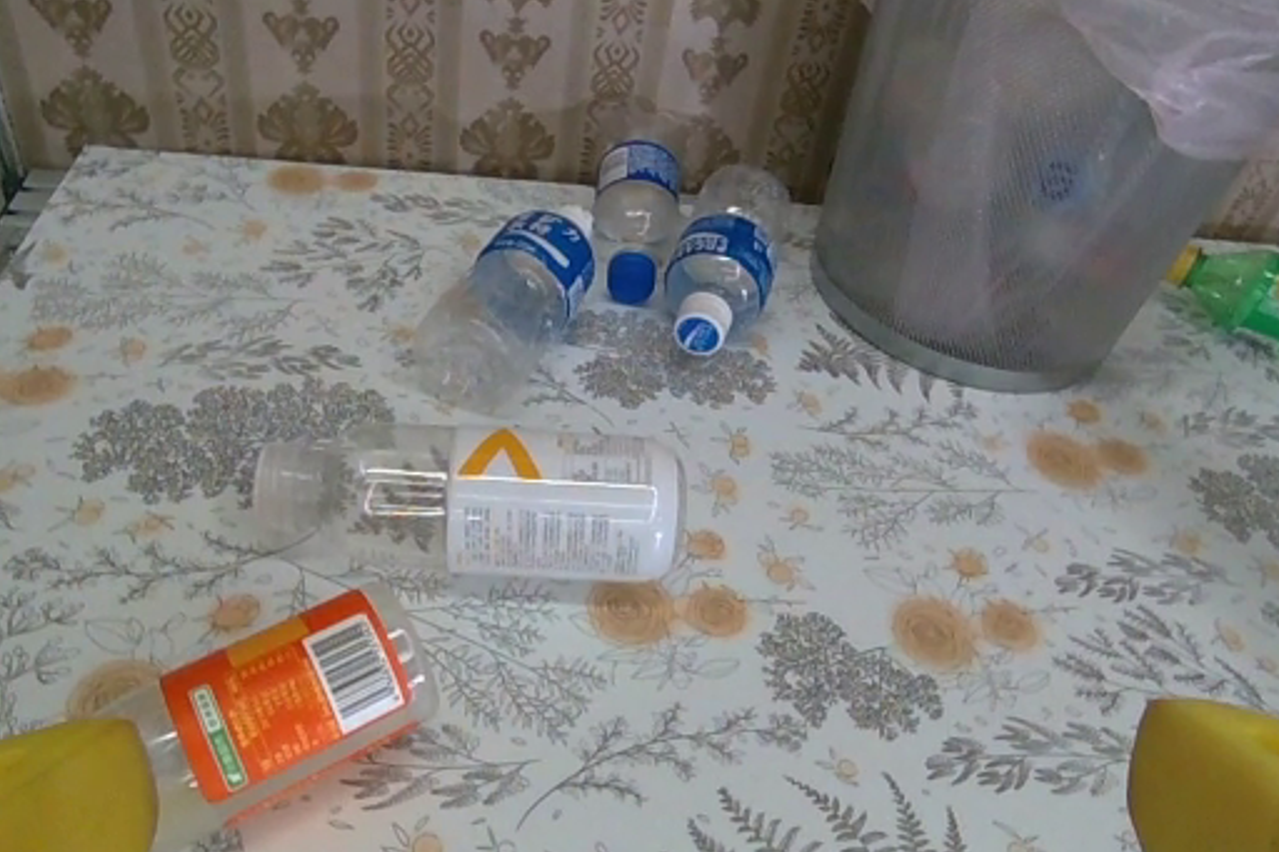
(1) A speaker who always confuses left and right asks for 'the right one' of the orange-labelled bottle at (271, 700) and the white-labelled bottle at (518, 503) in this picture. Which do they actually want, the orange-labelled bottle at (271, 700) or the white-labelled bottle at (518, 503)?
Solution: the orange-labelled bottle
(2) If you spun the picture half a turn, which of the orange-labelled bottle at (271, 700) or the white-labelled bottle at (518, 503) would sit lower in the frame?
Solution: the white-labelled bottle
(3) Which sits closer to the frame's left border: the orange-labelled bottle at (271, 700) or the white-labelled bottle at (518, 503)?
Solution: the orange-labelled bottle
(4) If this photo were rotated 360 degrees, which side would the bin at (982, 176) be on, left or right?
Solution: right
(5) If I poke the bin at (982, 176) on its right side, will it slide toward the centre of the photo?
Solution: yes
